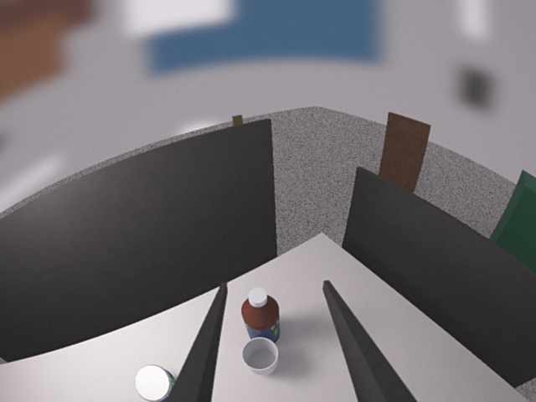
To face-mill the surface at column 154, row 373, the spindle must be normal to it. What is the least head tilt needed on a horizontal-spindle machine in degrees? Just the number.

90

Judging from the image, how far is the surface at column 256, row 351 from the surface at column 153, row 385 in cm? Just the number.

22.8

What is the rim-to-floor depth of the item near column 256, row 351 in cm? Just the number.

6.3

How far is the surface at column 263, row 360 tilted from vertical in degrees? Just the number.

90

